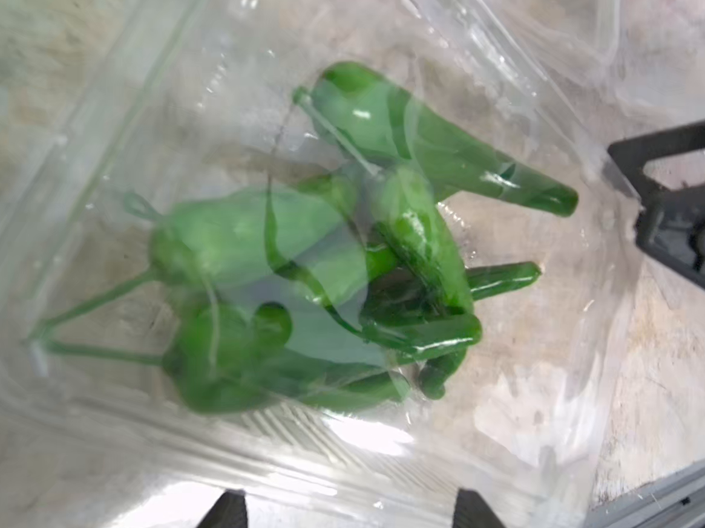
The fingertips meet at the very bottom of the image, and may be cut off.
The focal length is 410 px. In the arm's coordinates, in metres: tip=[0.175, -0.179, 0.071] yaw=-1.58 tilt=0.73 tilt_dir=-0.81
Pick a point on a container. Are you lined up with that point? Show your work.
Container: at (261, 5)
Spot straight below the gripper: (258, 436)
Gap right in the image ≈ 0.001 m
Gap up in the image ≈ 0.145 m
Image right, in the arm's axes = (cos(yaw), sin(yaw)) = (cos(-1.58), sin(-1.58)) = (-0.009, -1.000)
Image up, in the arm's axes = (-sin(yaw), cos(yaw)) = (1.000, -0.009)
Move = gap right × image right + gap up × image up = 0.001 × (-0.009, -1.000) + 0.145 × (1.000, -0.009) = (0.145, -0.002) m
Goal = tip + move = (0.175, -0.179) + (0.145, -0.002) = (0.320, -0.181) m
Length of the move = √(0.145² + (-0.002)²) = 0.145 m
Lined up (within 0.02 m)? 0.145 ≥ 0.02, so no
